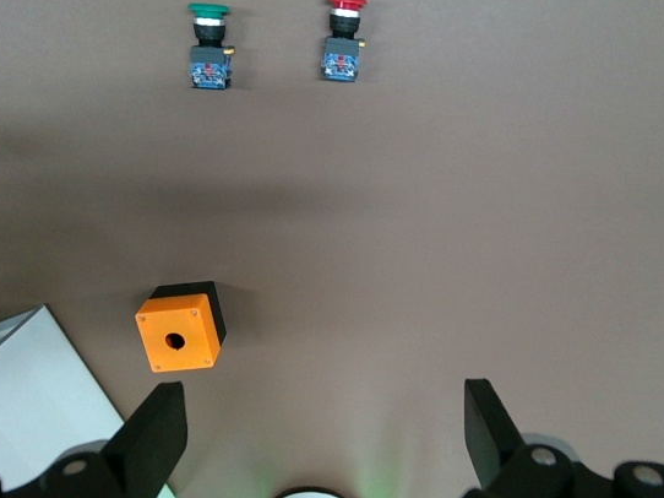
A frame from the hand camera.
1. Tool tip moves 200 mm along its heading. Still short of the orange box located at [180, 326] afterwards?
yes
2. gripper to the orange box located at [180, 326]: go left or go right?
left
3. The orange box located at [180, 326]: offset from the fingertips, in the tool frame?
left: 180 mm; down: 104 mm; forward: 349 mm
